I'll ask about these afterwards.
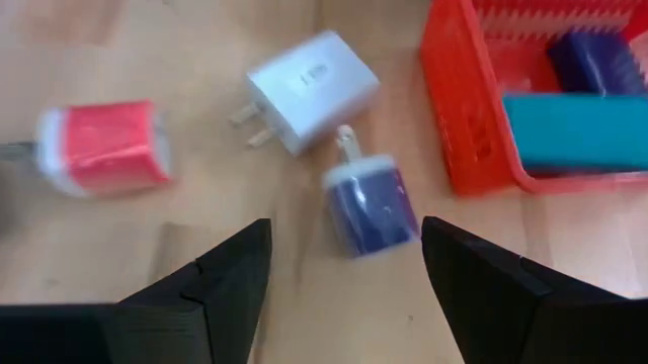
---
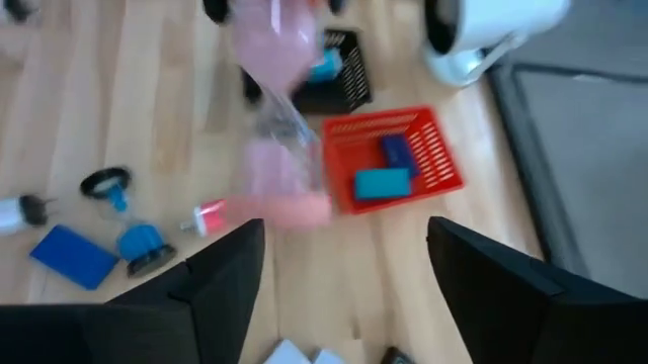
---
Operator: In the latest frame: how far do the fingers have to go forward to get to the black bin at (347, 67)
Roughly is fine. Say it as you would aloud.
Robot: Thirty-seven centimetres
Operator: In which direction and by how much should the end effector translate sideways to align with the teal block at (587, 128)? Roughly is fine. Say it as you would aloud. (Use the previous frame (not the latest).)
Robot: Eleven centimetres right
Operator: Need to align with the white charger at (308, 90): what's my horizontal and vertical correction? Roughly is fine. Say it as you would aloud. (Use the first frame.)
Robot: Two centimetres left / four centimetres up
